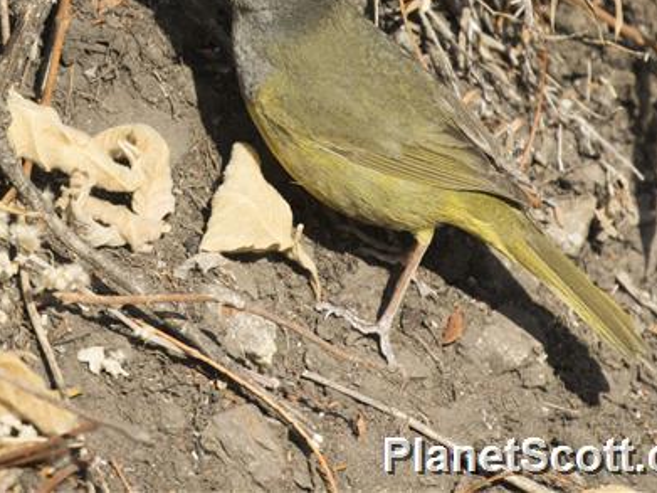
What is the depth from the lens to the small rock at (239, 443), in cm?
400.4
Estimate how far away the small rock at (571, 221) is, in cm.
527.3
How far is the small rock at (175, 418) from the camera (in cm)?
396.7
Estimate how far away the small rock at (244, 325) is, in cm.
425.4
